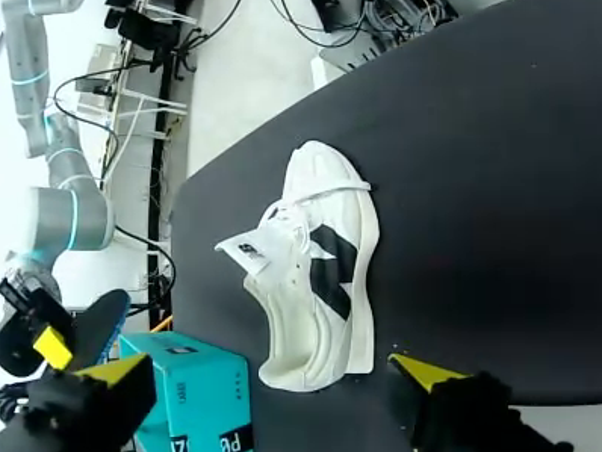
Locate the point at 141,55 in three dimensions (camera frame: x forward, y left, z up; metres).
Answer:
(2.923, 1.740, 1.998)

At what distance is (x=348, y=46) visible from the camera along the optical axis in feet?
3.285

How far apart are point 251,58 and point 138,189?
6.399 ft

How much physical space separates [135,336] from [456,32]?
2.863 ft

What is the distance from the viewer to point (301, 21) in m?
1.696

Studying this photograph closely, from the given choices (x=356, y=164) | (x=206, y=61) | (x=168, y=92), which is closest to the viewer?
(x=356, y=164)

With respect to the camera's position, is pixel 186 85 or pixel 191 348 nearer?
pixel 191 348

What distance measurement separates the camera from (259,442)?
0.478 meters

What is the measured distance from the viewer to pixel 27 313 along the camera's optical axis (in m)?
0.229

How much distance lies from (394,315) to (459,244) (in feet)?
0.345

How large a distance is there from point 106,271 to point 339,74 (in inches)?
108.56

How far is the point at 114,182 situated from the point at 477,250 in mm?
3448

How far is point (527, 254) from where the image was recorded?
0.230m

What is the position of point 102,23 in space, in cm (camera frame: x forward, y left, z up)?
(295.8, 249.1, 276.6)

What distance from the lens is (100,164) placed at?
2762 millimetres

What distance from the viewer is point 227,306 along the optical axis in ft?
1.927

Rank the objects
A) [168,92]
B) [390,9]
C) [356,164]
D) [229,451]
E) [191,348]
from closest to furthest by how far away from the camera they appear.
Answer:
[356,164], [229,451], [191,348], [390,9], [168,92]

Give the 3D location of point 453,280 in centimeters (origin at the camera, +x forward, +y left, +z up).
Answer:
(28.4, -15.0, -5.0)

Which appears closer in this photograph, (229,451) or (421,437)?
(421,437)

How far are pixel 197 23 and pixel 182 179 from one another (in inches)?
79.73

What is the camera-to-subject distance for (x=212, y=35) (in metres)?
2.719

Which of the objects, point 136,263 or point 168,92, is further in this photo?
point 168,92

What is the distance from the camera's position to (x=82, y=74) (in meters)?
2.759
